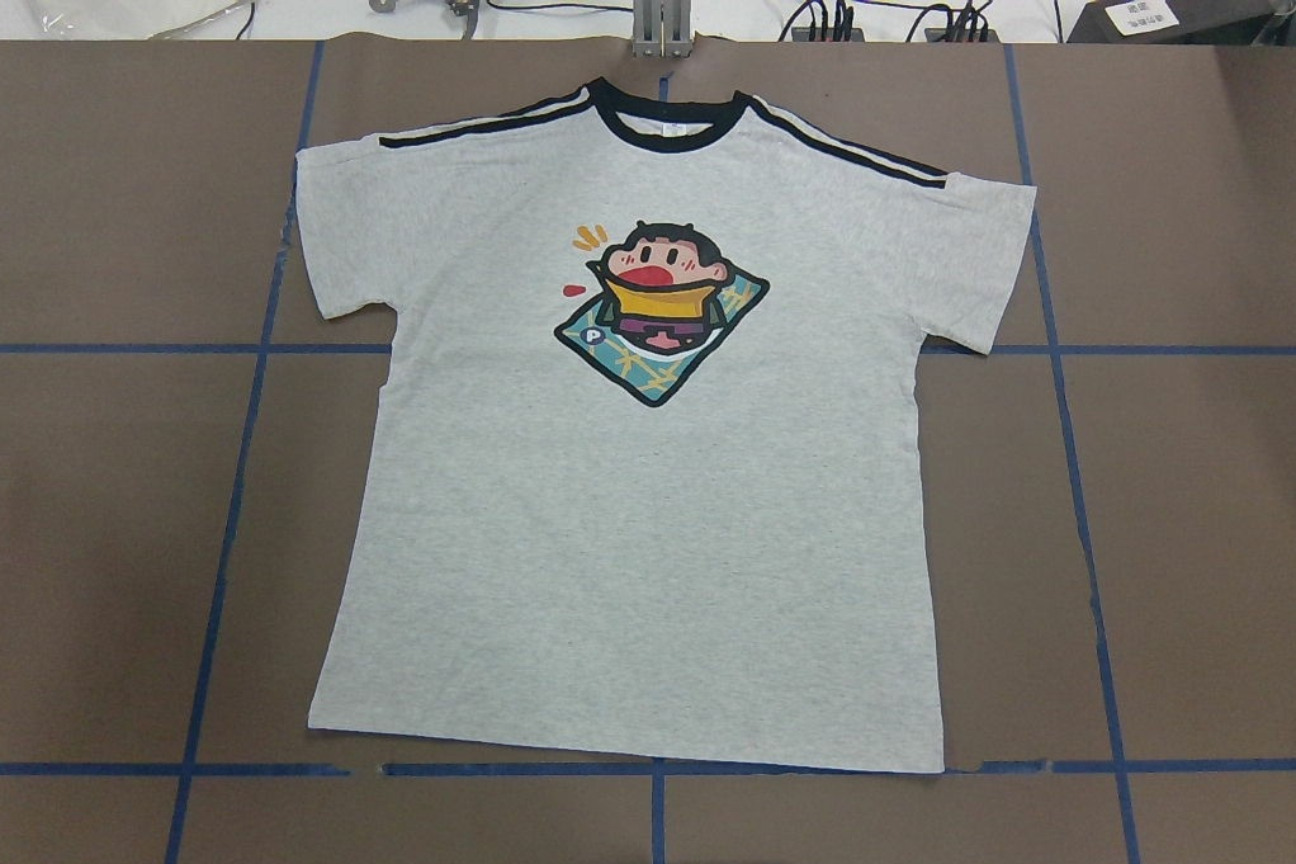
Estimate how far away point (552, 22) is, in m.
1.195
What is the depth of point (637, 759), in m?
0.762
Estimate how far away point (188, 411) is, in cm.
86.8
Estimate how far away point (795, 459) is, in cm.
85.5
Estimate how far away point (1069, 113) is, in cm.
101.6
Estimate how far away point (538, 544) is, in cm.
82.4
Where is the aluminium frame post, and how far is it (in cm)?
(661, 27), 98.7 cm
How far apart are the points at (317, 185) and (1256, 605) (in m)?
1.025
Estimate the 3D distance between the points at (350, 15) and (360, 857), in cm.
104.7
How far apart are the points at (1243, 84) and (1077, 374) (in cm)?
45.1
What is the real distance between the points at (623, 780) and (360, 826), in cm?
22.0
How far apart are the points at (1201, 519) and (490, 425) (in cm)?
68.8
